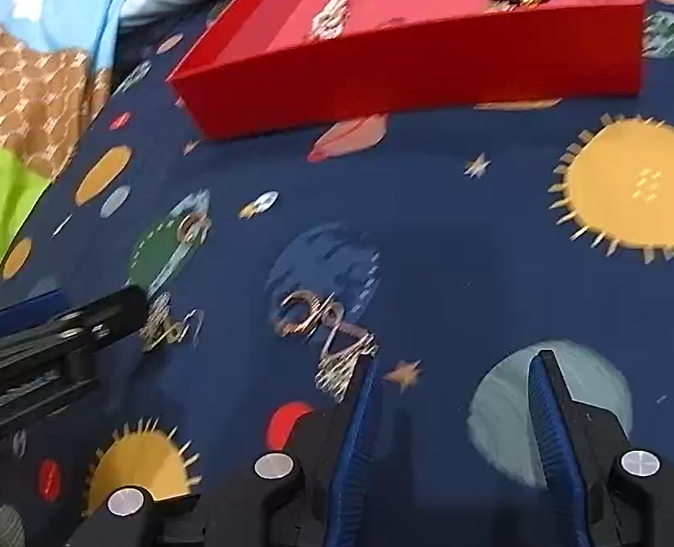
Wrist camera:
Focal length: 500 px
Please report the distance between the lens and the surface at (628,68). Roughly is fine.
18 cm

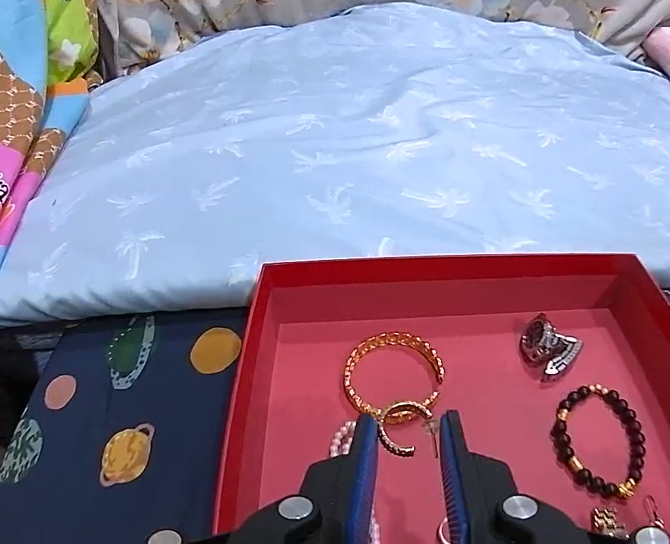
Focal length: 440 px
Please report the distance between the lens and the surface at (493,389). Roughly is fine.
23 cm

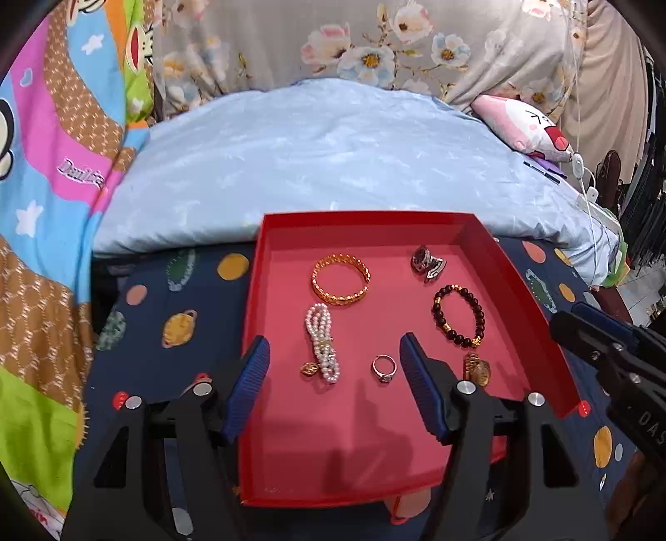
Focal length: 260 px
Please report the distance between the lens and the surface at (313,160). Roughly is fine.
37 cm

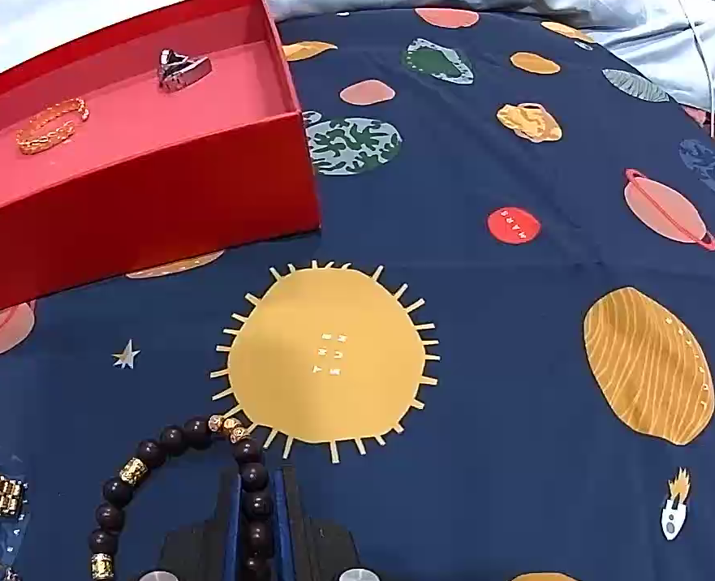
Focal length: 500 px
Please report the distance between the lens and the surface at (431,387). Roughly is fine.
15 cm

